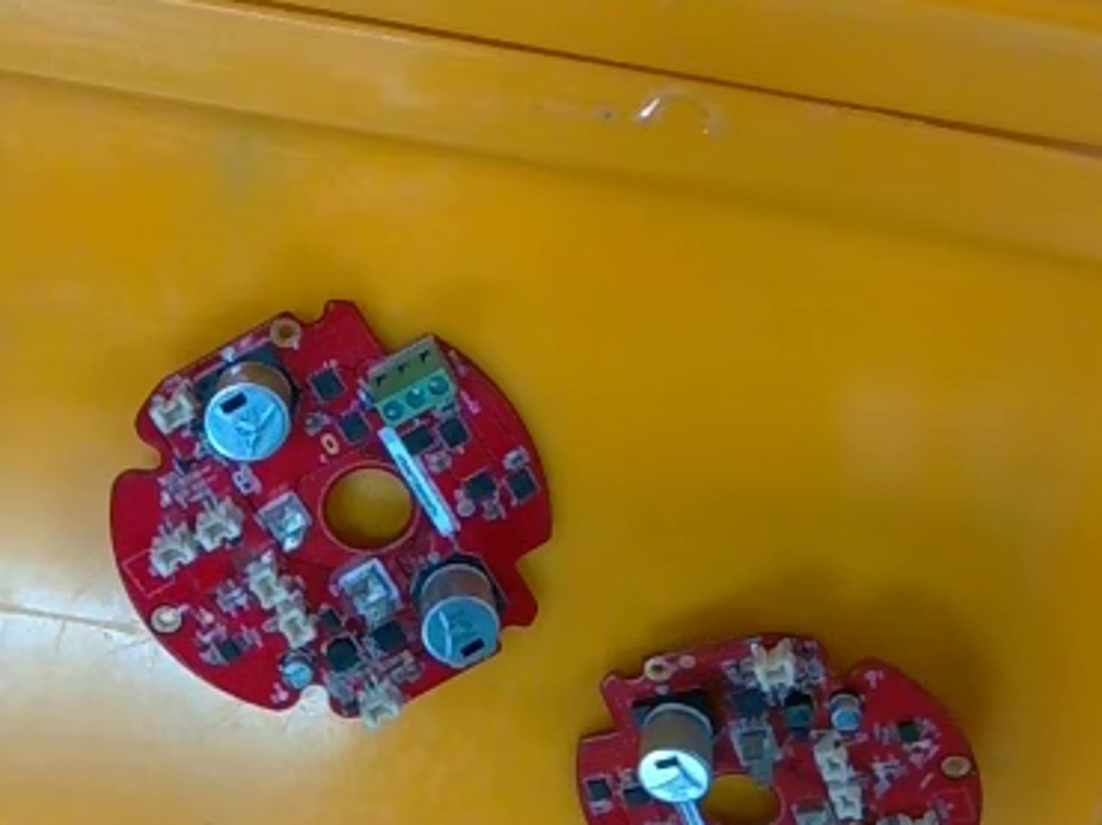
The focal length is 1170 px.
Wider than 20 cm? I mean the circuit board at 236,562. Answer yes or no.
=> no
